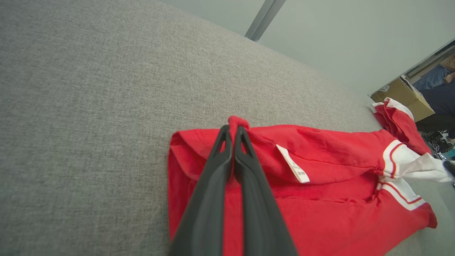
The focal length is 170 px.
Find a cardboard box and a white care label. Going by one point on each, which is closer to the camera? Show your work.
Cardboard box: pixel (399, 90), depth: about 94.2 cm
White care label: pixel (300, 174), depth: about 15.4 cm
Comparison: 15.4 < 94.2
Closer: white care label
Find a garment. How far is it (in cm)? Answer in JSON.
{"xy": [353, 212], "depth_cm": 17.6}
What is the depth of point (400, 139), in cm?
37.5
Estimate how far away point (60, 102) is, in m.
0.117
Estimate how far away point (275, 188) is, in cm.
15.9
